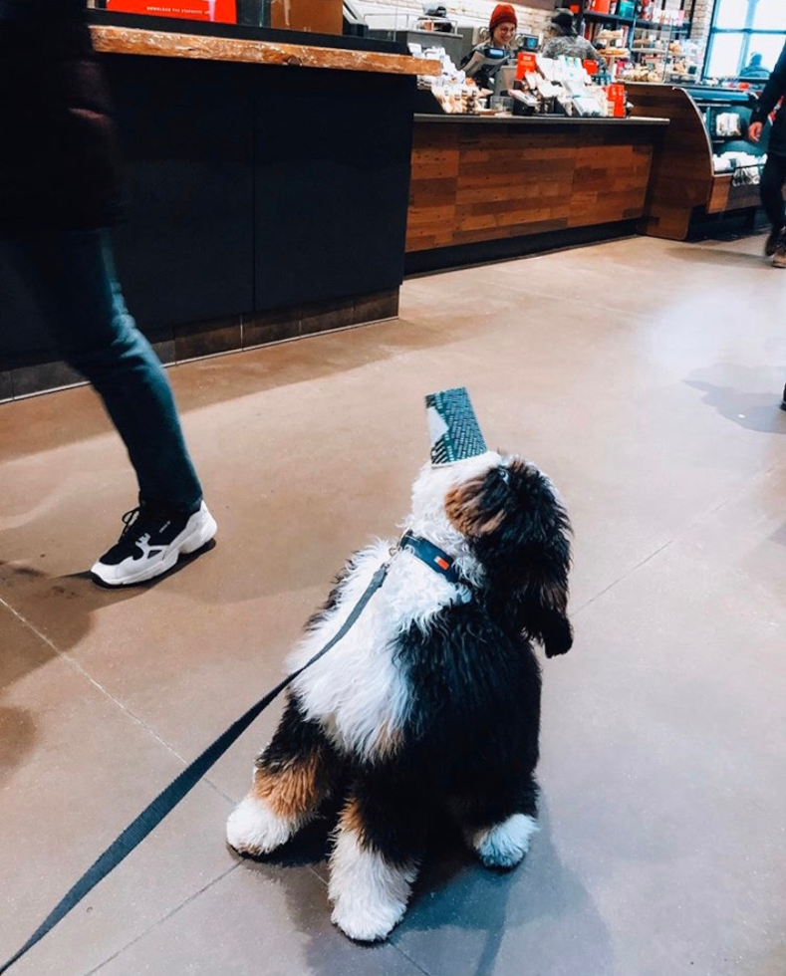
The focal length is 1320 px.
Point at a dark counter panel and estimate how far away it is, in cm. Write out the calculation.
Position in the image: (186, 188)
Endpoints: (180, 61), (190, 320)
Size in the image = √((190 - 180)² + (320 - 61)²) = 259 px
True size ≈ 85.7 cm
Depth = focal length × true size / size in the image = 1320 × 85.7 / 259 = 436.8 cm
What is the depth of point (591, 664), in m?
3.080
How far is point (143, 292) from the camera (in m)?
4.361
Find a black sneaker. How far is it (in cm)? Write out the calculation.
Position in the image: (152, 544)
Endpoints: (94, 576), (209, 513)
Size in the image = √((209 - 94)² + (576 - 513)²) = 131 px
True size ≈ 32.4 cm
Depth = focal length × true size / size in the image = 1320 × 32.4 / 131 = 326.5 cm
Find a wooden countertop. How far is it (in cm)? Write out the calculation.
Position in the image: (254, 52)
Endpoints: (93, 37), (439, 67)
Size in the image = √((439 - 93)² + (67 - 37)²) = 347 px
True size ≈ 107.6 cm
Depth = focal length × true size / size in the image = 1320 × 107.6 / 347 = 409.3 cm
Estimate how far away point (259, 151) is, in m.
4.557
